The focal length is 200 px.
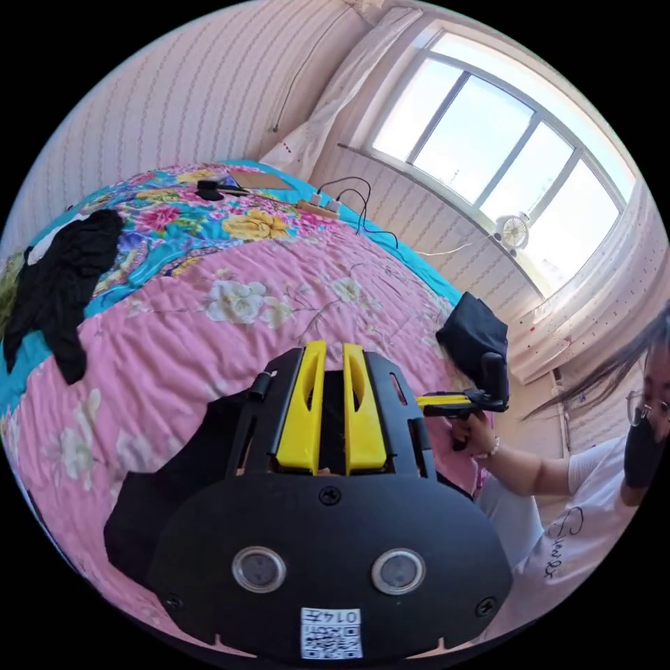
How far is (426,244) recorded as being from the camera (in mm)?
1099

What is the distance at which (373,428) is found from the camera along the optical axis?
71mm

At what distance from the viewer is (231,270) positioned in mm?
283

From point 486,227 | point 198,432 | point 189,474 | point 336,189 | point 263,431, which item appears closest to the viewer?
point 263,431

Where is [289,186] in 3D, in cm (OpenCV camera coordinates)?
(-21.4, -68.8, 69.7)

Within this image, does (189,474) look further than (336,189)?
No

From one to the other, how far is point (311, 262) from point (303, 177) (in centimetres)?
132.4

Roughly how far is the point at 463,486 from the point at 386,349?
0.269m

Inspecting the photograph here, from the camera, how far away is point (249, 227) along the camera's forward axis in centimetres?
39.6

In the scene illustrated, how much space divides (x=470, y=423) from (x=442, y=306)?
39.7 centimetres

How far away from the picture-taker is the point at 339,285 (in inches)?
14.91

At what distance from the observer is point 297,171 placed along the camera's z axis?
1072mm

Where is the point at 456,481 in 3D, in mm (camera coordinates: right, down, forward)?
(184, 216, 222)

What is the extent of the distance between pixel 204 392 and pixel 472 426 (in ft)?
1.174

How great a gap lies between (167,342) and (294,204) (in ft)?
2.093

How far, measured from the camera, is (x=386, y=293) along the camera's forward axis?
442mm

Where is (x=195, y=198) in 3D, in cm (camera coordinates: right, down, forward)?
(-41.7, -41.8, 38.9)

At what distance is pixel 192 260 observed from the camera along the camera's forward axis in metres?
0.258

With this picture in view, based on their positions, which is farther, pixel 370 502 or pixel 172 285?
pixel 172 285

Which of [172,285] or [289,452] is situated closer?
[289,452]

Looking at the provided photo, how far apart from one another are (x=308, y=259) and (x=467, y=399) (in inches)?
15.05

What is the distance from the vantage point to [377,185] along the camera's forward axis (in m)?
1.057

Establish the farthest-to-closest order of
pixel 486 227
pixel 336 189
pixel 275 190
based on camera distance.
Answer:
pixel 336 189, pixel 486 227, pixel 275 190
